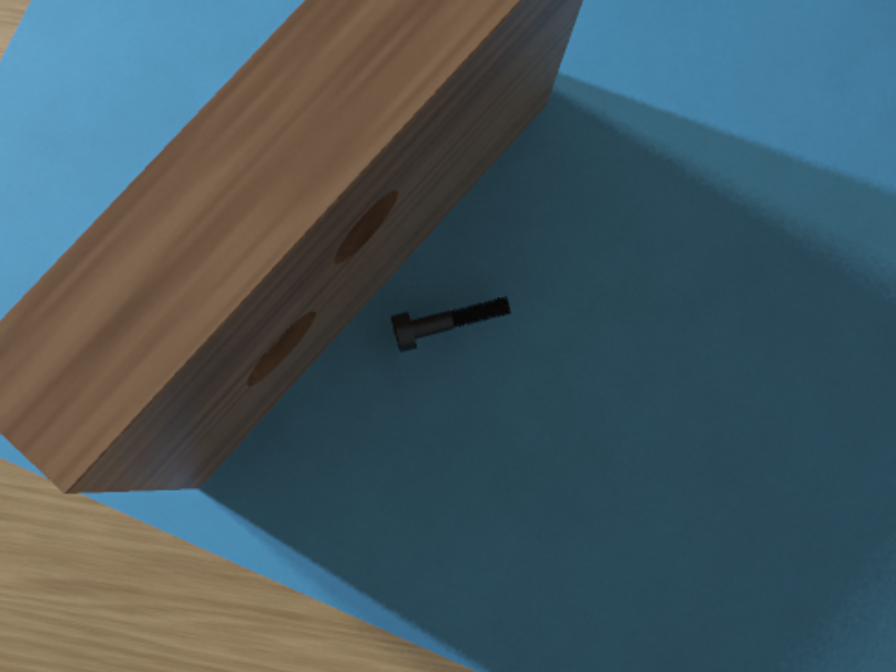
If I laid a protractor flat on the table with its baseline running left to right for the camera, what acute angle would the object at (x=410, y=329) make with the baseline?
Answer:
15 degrees
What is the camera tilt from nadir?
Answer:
9 degrees
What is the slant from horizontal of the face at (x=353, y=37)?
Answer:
0 degrees
